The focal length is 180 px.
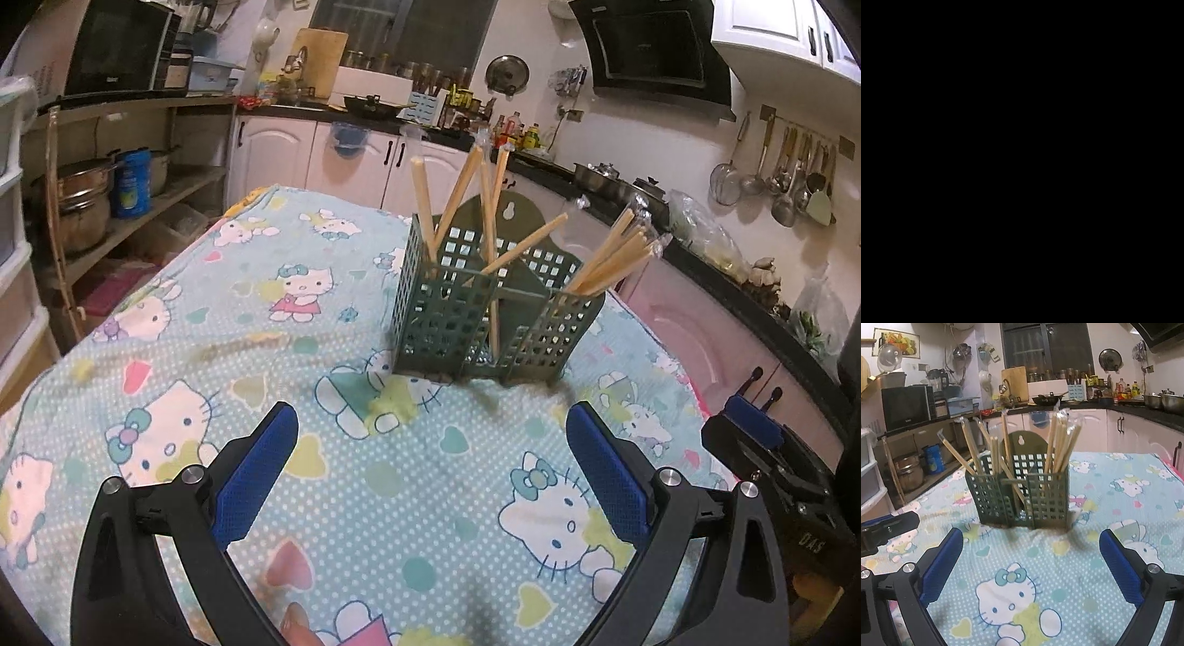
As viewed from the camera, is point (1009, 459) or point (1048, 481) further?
point (1009, 459)

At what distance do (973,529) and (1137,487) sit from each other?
1.284 ft

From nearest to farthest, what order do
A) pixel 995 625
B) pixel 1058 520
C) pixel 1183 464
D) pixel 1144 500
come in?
pixel 995 625 → pixel 1058 520 → pixel 1144 500 → pixel 1183 464

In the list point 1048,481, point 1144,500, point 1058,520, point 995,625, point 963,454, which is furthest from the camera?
point 963,454

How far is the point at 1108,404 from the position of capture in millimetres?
1343

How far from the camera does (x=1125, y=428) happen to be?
102.1cm

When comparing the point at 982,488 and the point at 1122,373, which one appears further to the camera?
the point at 1122,373

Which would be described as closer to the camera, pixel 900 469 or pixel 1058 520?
pixel 1058 520

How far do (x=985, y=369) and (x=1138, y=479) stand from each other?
7.245ft

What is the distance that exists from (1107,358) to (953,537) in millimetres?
2349

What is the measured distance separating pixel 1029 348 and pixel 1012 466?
2401 mm

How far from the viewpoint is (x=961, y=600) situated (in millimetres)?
190

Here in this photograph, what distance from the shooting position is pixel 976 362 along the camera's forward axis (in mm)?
1699

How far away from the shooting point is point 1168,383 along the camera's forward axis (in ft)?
3.036

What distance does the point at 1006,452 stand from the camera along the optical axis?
323 mm

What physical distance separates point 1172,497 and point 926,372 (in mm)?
1982

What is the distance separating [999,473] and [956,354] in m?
2.099

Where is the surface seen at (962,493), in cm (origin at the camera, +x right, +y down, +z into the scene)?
(-17.1, 2.4, 48.8)

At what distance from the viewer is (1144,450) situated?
0.745m

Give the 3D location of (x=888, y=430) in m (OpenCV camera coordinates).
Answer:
(-0.732, -0.290, 0.729)

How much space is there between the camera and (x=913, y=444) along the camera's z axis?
4.283 ft

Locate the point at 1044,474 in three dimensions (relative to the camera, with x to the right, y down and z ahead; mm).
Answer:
(32, -15, 263)

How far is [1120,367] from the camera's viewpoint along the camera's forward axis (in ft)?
5.106
